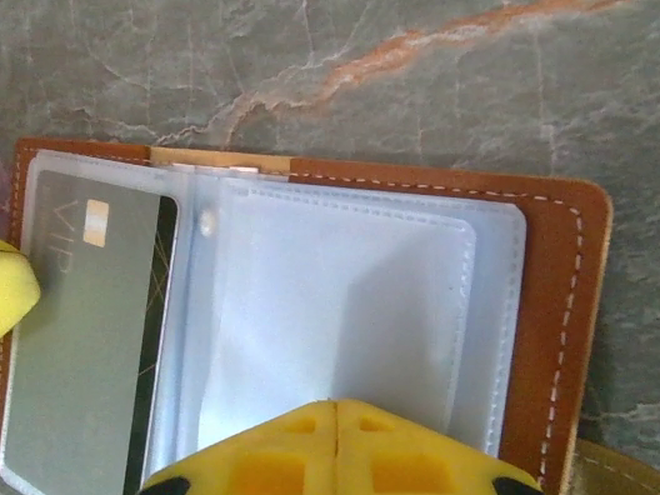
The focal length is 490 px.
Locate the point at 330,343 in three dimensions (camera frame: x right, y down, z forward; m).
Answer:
(0.000, 0.018, 0.093)

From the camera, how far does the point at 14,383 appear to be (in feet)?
0.462

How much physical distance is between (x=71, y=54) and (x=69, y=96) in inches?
0.46

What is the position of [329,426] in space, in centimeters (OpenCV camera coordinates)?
(0.0, 2.9, 7.9)

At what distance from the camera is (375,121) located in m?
0.092

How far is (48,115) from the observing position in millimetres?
144

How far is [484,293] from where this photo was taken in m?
0.078

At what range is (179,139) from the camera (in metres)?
0.118

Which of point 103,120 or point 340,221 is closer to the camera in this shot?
point 340,221

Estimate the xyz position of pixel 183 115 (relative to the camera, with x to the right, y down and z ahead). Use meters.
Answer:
(-0.035, -0.032, 0.117)

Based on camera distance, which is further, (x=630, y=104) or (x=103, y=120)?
(x=103, y=120)

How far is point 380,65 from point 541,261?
46mm

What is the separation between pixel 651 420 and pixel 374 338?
4.5 centimetres

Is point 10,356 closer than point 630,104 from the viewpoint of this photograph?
No

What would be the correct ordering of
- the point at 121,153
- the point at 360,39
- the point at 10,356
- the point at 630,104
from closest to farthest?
the point at 630,104, the point at 360,39, the point at 121,153, the point at 10,356

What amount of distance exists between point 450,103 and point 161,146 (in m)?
0.072

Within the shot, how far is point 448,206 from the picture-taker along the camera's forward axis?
0.263 feet

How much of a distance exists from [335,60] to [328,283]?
4.4cm

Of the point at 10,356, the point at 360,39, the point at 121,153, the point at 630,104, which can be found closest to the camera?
the point at 630,104

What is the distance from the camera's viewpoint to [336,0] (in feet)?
0.310

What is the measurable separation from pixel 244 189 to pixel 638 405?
3.15 inches

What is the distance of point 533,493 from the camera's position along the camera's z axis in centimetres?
6.0

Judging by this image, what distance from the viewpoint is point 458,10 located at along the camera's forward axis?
83 mm
